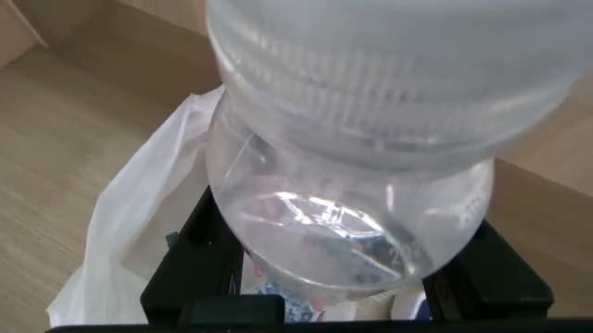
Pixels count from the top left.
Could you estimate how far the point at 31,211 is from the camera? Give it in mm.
Its depth is about 314mm.
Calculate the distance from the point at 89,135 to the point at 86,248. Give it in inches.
Approximately 5.4in.
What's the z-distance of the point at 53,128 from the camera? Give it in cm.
The depth is 36.2cm.
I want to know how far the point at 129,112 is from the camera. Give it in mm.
383mm from the camera.
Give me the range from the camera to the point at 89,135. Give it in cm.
It's about 36.3cm away.
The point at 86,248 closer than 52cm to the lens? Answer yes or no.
yes
